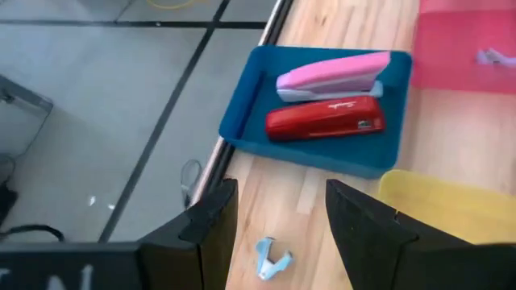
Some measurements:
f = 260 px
To line the red stapler at <327, 119> up with the gripper, the robot's other arm would have to move it in this image to the left.
The way the remover at <265, 268> must go, vertically in the frame, to land at the red stapler at <327, 119> is up.
